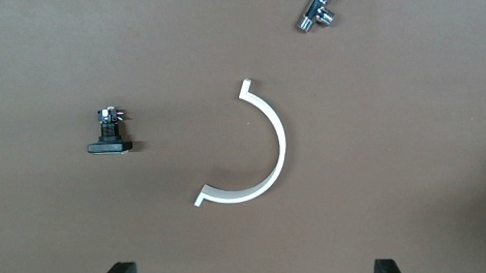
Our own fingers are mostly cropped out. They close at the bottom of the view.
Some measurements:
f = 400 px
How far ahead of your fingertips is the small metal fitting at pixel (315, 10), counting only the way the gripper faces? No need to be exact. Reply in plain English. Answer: Depth-wise, along the approach, the small metal fitting at pixel (315, 10) lies in front of the fingers by 36 cm.
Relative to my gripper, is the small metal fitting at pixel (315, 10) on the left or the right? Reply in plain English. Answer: In this image, the small metal fitting at pixel (315, 10) sits on the gripper's right.
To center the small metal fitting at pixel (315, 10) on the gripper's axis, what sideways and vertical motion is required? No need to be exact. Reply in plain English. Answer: To line the gripper up with the small metal fitting at pixel (315, 10) in its own frame, it should move 5 cm right and 17 cm up.
